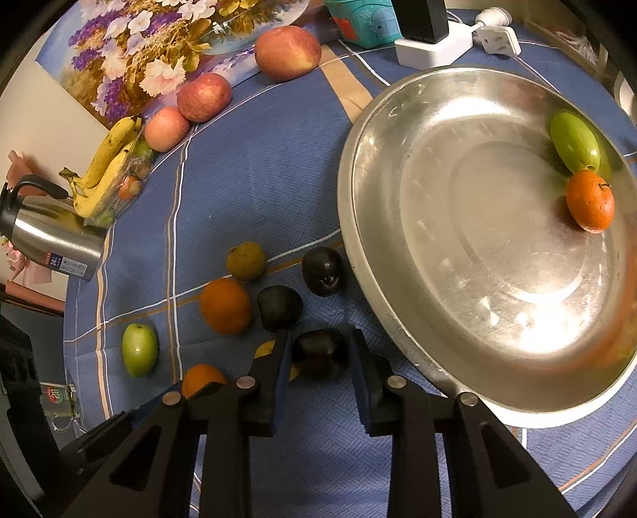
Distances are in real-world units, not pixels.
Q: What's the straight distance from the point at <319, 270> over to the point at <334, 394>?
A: 6.9 cm
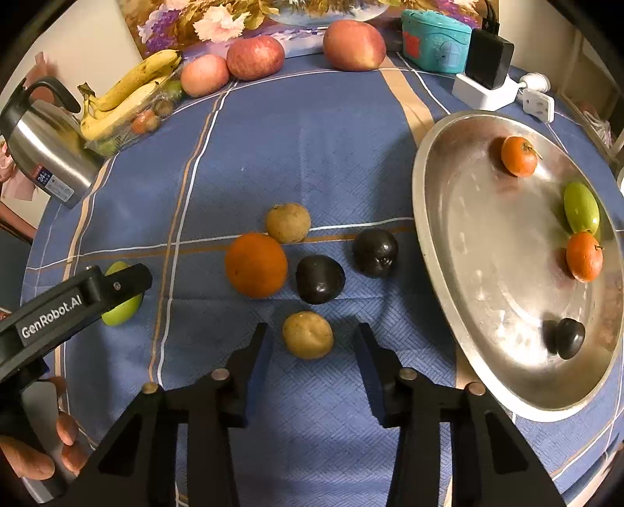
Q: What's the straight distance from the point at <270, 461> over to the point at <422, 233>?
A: 15.5 cm
